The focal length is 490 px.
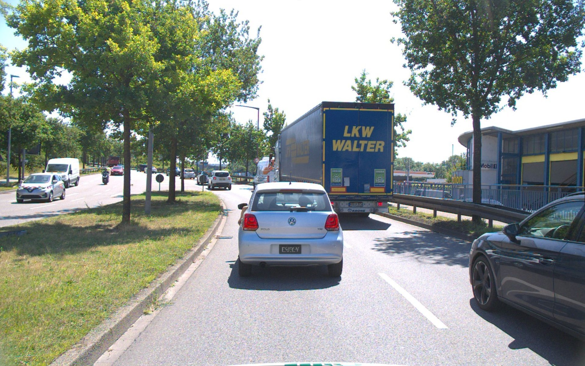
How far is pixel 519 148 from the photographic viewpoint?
36885 millimetres

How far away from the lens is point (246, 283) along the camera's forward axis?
23.9ft

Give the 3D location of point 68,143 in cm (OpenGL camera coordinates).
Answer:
(-3002, 455, -6458)

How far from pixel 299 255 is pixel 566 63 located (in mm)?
9904

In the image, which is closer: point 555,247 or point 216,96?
point 555,247

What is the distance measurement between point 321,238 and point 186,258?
8.80ft

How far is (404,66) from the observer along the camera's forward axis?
15755 mm

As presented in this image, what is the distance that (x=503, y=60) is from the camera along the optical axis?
526 inches

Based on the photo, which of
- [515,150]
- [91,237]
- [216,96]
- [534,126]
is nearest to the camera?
[91,237]

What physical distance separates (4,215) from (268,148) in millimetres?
32907

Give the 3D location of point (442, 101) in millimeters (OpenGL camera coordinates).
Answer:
(4798, 2487, -16297)

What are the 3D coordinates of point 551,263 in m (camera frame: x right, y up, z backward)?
(2.37, -0.74, -4.59)

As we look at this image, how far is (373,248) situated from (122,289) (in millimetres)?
6473

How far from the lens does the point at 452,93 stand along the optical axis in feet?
51.8

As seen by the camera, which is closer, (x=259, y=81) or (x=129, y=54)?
(x=129, y=54)

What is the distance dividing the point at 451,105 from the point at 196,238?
33.1 ft

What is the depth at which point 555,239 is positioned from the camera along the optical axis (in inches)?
189

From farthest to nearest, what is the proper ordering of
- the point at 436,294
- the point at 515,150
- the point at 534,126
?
1. the point at 515,150
2. the point at 534,126
3. the point at 436,294

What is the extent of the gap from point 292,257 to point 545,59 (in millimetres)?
10165

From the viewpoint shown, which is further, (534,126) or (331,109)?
(534,126)

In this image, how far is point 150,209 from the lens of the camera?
20.5 metres

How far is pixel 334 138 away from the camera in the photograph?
55.3 feet

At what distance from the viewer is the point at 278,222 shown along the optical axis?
7267mm
